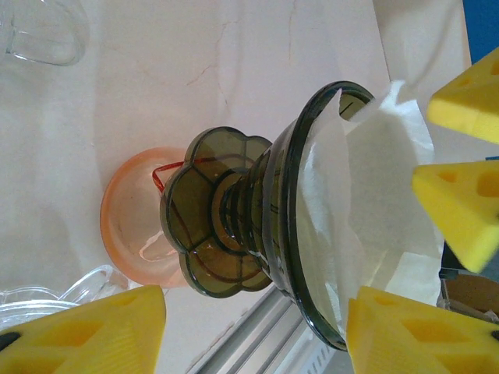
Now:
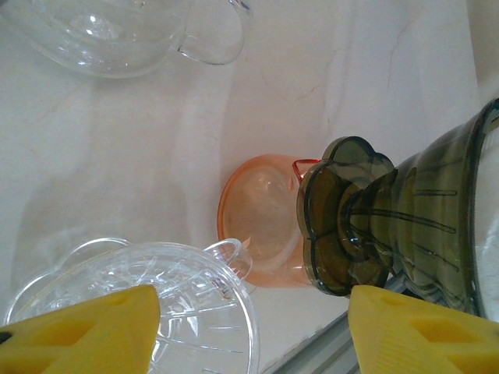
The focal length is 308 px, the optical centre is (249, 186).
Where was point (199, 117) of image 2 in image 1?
[64, 124]
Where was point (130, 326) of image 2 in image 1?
on the gripper
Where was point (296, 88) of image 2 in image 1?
[182, 72]
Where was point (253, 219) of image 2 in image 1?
[151, 223]
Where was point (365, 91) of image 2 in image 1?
[264, 64]
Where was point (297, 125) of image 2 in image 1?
[189, 112]
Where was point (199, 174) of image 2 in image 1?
[75, 188]
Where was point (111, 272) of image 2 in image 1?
out of view
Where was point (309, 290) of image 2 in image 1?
hidden
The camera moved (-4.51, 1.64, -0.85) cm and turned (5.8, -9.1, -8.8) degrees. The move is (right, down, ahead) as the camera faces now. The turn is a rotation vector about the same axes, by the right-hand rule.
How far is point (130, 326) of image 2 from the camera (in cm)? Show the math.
In image 1: it moves with the camera, so can't triangulate
Depth by eye: about 7.4 cm
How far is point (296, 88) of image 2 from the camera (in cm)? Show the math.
In image 1: (182, 72)
Lens distortion: small
Without the rotation = (182, 72) rotated by (-5.8, 9.1, 8.8) degrees = (248, 103)
Shift in x = 248 - 296 = -48 px
Pixels from centre = 248 - 249 = -1 px
Depth = (focal length * move right - pixels from centre * move ahead) / shift = (308 * (-4.51) - (-1) * (-0.85)) / (-48) = (-1389.08 - 0.85) / (-48) = -1389.93 / (-48) = 29.0 cm
